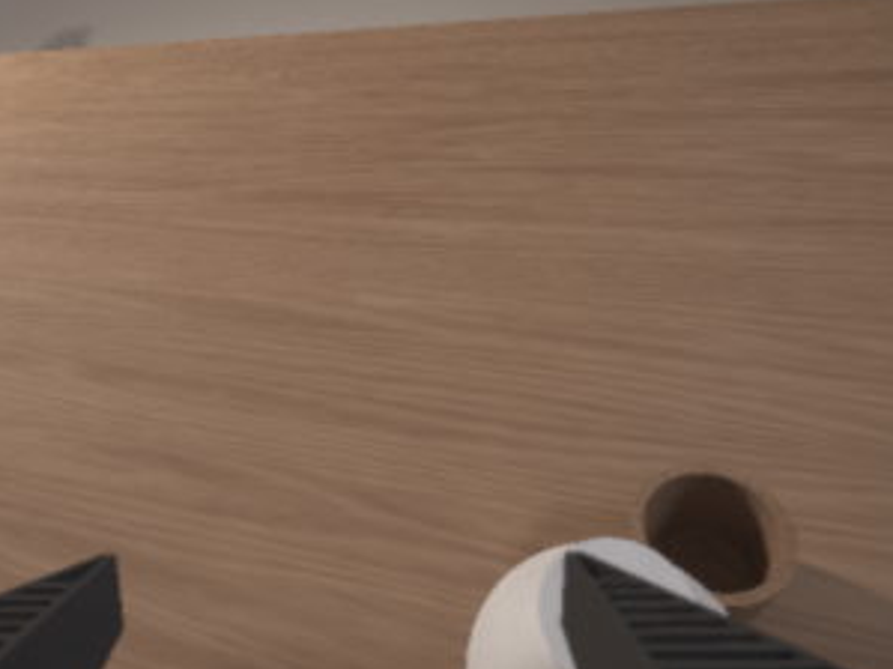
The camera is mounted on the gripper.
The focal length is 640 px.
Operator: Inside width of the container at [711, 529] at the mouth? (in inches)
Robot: 1.9
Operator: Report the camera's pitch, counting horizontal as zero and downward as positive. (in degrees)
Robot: 47
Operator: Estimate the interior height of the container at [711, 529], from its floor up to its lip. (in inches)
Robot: 1.6
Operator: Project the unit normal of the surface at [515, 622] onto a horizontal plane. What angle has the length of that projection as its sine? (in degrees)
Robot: 54
